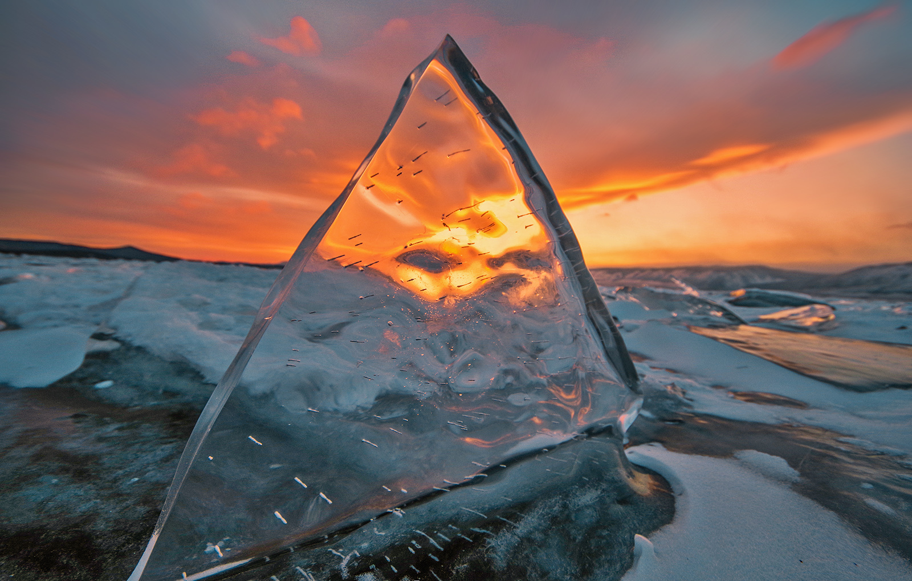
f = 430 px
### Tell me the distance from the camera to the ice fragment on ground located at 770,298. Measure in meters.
2.20 metres

